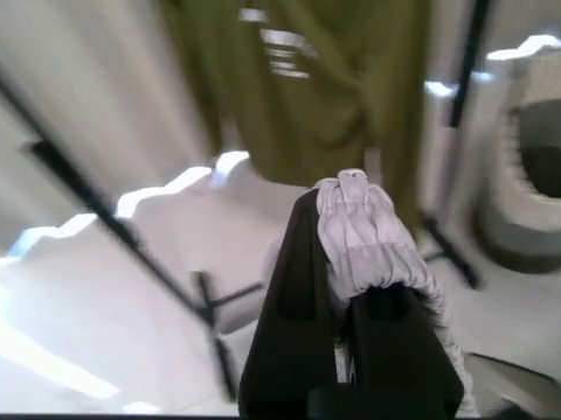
Depth reading at the spot at pixel [119, 275]?
roughly 1.28 m

Check: the spot at pixel [208, 224] nearer than 0.7 m to camera?
no

what depth is the spot at pixel [525, 249] at
roughly 0.87 m

